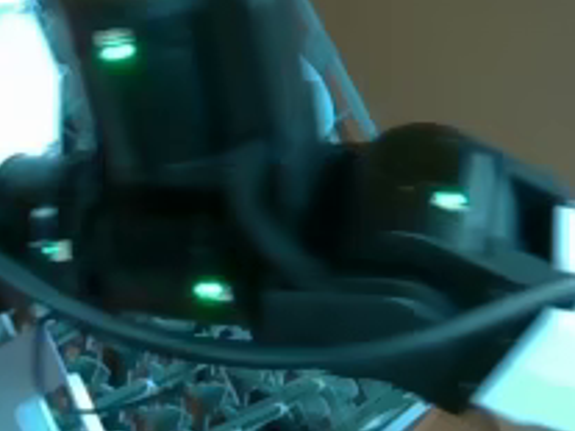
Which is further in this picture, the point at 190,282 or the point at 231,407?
the point at 231,407

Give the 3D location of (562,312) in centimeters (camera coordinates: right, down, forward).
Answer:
(7.7, 2.7, 25.7)

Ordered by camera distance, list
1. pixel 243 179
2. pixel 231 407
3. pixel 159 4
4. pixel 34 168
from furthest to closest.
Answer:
1. pixel 231 407
2. pixel 34 168
3. pixel 243 179
4. pixel 159 4

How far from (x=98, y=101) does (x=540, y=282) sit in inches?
5.35

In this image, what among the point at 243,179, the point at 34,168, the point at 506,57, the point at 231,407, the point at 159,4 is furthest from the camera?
the point at 506,57

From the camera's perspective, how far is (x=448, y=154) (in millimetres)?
291

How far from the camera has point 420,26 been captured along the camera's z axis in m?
1.005

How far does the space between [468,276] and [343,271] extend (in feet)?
0.118

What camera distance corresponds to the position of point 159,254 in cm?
29.1

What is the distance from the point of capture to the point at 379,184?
28.1cm

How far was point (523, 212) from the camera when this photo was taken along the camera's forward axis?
0.939ft

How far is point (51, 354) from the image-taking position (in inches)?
18.19

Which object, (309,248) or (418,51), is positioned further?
(418,51)

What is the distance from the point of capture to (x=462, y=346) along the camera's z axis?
0.259 m

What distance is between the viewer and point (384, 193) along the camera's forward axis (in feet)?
0.908

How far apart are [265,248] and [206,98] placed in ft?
0.159

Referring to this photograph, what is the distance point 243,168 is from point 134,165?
0.106 feet

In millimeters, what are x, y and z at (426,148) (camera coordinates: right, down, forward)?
(44, -21, 293)

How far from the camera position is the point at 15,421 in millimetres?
482

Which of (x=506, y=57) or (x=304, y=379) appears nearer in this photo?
(x=304, y=379)

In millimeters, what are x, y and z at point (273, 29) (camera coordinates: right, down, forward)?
(-4, -51, 250)

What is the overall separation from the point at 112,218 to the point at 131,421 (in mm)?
323

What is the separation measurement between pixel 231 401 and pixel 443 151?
41.3 cm
